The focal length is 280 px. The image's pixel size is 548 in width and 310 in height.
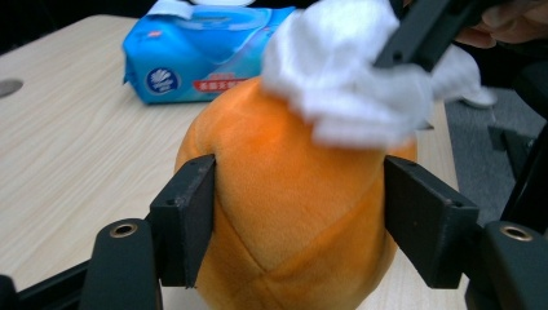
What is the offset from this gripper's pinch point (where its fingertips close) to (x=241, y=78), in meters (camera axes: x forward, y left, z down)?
(0.183, 0.044, -0.089)

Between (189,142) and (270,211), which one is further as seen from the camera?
(189,142)

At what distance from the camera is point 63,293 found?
0.193 ft

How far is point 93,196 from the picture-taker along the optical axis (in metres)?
0.229

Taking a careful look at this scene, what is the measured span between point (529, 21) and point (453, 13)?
0.118 meters

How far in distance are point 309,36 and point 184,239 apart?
0.220 feet

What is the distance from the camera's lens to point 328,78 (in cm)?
8.4

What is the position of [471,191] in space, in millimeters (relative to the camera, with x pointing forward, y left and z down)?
(1021, -723, 134)

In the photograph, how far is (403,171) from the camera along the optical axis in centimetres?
8.3

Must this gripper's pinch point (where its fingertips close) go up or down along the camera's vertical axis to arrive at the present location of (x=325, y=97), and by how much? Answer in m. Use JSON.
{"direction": "up", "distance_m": 0.024}

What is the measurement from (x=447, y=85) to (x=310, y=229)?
7.6 centimetres

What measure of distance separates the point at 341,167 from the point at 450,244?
0.107 feet

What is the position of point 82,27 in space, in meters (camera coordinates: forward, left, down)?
(0.476, 0.329, -0.219)

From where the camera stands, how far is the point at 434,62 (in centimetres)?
9.0

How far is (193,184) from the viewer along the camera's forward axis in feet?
0.241

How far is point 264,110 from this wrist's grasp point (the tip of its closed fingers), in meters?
0.037

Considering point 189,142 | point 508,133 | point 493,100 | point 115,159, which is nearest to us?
point 189,142

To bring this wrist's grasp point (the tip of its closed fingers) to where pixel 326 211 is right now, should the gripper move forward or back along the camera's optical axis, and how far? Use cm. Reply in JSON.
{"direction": "back", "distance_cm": 2.3}

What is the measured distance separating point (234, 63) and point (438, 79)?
0.717 ft

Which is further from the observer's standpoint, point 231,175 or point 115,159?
point 115,159

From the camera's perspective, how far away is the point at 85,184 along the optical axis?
9.38 inches

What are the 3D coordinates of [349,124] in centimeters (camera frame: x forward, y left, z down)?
(8.1, -2.2, -0.9)

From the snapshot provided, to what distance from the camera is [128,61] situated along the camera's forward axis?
0.281m

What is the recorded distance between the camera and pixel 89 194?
9.06 inches

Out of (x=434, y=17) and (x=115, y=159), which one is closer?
(x=434, y=17)

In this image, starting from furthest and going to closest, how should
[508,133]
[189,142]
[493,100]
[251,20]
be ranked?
1. [493,100]
2. [508,133]
3. [251,20]
4. [189,142]

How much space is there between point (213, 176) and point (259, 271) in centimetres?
3.1
